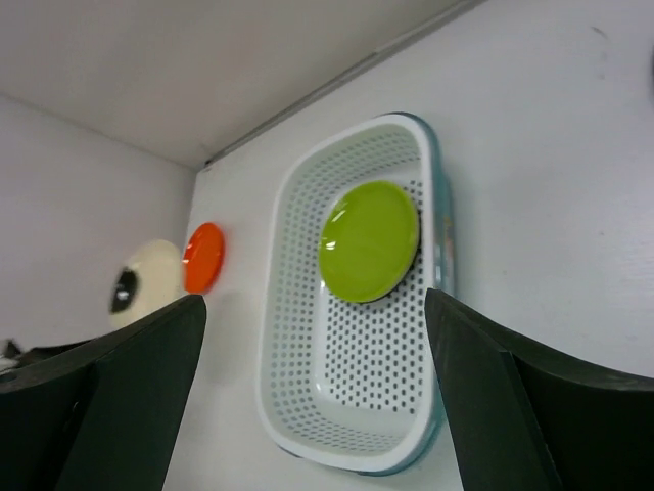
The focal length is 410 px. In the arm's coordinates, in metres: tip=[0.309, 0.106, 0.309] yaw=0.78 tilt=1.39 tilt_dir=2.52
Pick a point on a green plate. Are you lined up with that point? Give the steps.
Green plate: at (371, 232)
Where the gripper would land if lowered straight down: (567, 375)
Error right in the picture: about -0.163 m
Error up in the picture: about 0.181 m
Picture right, in the arm's axes = (cos(yaw), sin(yaw)) = (cos(0.78), sin(0.78)) = (0.711, 0.703)
Picture up, in the arm's axes = (-sin(yaw), cos(yaw)) = (-0.703, 0.711)
Move = error right * picture right + error up * picture up = -0.163 * (0.711, 0.703) + 0.181 * (-0.703, 0.711) = (-0.243, 0.014) m
Target = tip + move = (0.309, 0.106) + (-0.243, 0.014) = (0.066, 0.120) m
Distance to move = sqrt((-0.243)^2 + 0.014^2) = 0.243 m
Lined up (within 0.02 m)? 0.243 >= 0.02, so no
